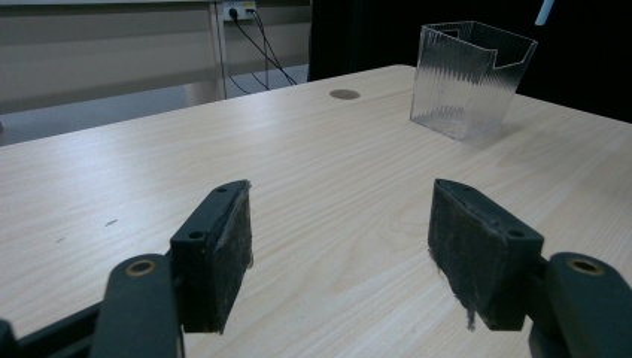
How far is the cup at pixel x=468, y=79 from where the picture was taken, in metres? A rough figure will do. 0.35 m
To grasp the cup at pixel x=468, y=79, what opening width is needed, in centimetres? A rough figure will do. 12 cm
